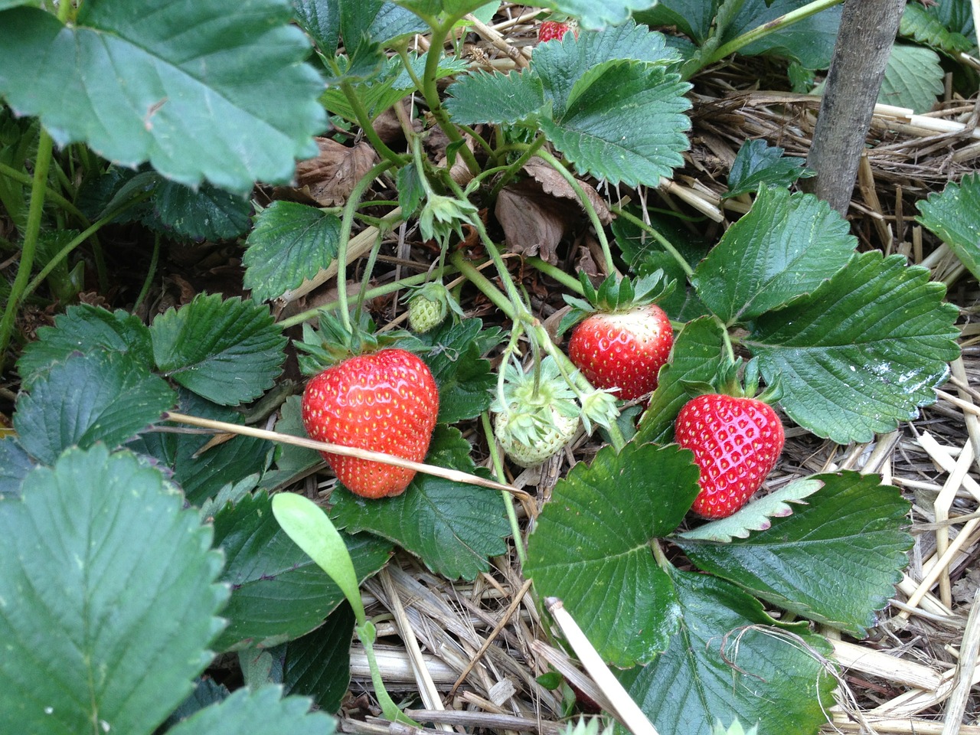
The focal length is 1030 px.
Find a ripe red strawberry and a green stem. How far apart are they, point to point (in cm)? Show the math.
Ripe red strawberry: pixel (373, 416), depth: about 27.0 cm
Green stem: pixel (347, 235), depth: about 28.4 cm
Offset across the image: about 5.0 cm
Depth offset = 28.4 - 27.0 = 1.4 cm
Straight-line distance = sqrt(offset across the image^2 + depth offset^2) = sqrt(5.0^2 + 1.4^2) = 5.2 cm
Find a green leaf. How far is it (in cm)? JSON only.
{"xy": [818, 545], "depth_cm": 27.8}
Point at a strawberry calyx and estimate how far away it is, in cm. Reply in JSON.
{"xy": [342, 341], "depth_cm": 28.4}
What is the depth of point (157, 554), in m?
0.215
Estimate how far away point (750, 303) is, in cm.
30.7
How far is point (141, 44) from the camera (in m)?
0.214
